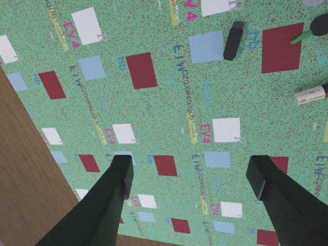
(1) If I'm looking through this camera, how far away is the key at (x=315, y=28)? Give it in inches. Number only.
Solution: 9.0
(2) camera to the battery at (x=311, y=94) distance pls
Give it in inches. Number only.
Solution: 10.0
(3) What's the range from the camera to point (x=178, y=10)? Give it in inches. Number only.
Solution: 10.4
(4) Who's farther from the camera here, point (x=302, y=158) or the plug at (x=233, y=41)?
Solution: point (x=302, y=158)
